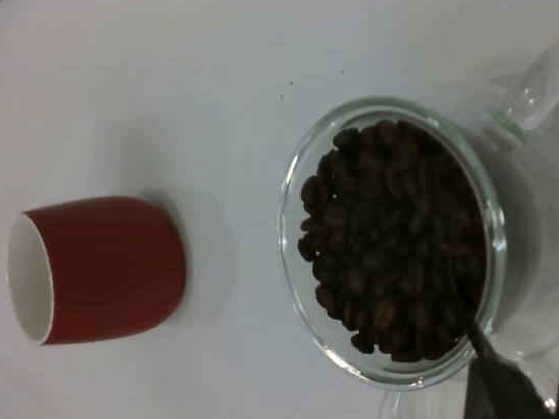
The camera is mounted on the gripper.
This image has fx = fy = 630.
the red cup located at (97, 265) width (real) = 4.4 inches.
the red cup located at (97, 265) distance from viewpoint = 14.4 inches.
